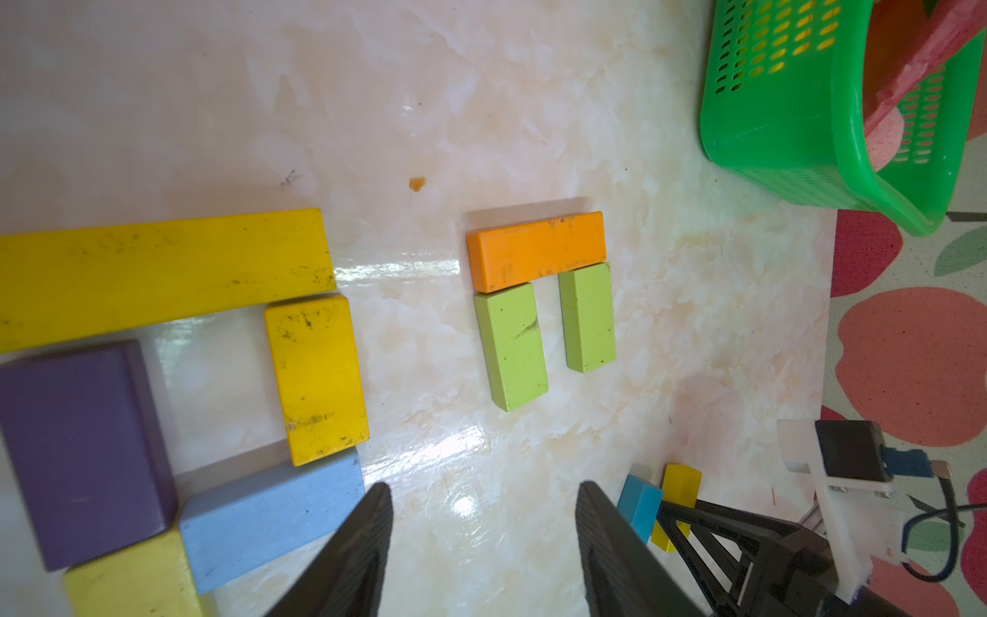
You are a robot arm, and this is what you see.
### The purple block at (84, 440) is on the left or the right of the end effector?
Left.

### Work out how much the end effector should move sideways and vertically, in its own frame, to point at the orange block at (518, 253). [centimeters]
Right 1.6 centimeters, up 2.9 centimeters.

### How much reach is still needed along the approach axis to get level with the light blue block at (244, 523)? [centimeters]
Approximately 1.7 centimeters.

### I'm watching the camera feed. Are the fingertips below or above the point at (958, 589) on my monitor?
Above.

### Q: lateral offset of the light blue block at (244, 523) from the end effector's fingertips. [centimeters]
Left 9.0 centimeters.

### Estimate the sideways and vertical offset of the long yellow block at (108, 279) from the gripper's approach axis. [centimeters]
Left 11.4 centimeters, up 4.7 centimeters.

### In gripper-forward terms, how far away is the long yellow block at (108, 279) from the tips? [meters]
Approximately 0.033 meters.

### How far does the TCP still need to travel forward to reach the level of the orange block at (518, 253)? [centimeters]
Approximately 10.7 centimeters.

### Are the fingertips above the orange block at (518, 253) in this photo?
No.

